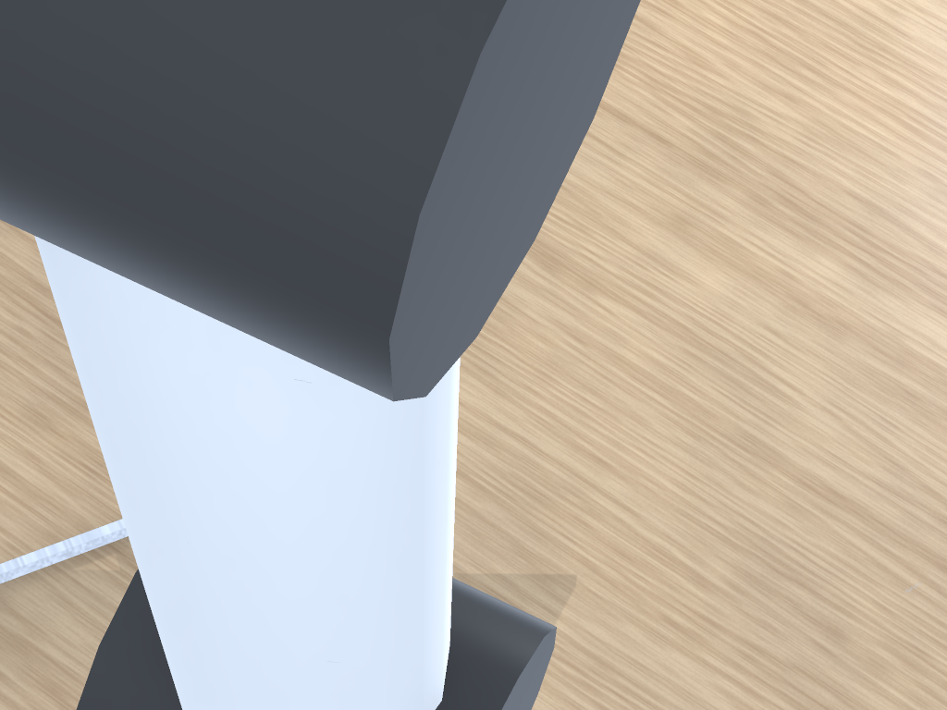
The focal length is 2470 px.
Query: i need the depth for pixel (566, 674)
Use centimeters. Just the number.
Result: 71.4
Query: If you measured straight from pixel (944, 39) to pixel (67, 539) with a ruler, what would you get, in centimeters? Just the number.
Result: 36.4
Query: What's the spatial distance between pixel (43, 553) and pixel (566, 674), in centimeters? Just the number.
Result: 15.5
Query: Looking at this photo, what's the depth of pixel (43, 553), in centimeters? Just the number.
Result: 71.2
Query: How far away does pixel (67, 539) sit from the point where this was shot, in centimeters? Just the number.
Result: 71.5
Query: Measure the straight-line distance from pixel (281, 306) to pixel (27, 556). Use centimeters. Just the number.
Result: 47.8
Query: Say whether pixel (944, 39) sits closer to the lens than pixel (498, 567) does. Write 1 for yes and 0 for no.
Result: 0
